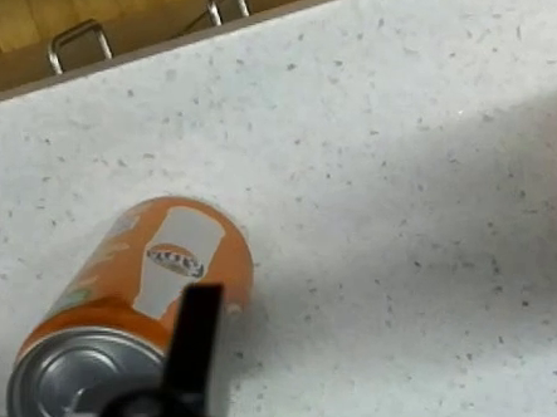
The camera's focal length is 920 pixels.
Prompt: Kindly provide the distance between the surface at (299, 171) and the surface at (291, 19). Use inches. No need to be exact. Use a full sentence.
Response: The segment joining the surface at (299, 171) and the surface at (291, 19) has a length of 2 in.

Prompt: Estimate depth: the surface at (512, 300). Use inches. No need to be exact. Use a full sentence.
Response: From the lens, the surface at (512, 300) is about 14 in away.

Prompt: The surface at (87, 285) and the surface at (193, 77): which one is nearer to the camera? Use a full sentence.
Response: Of the surface at (87, 285) and the surface at (193, 77), the one in front from the camera's view is the surface at (87, 285).

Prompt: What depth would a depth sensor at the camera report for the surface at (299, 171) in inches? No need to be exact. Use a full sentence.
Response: Along the camera's viewing axis, the surface at (299, 171) is 14 in out.

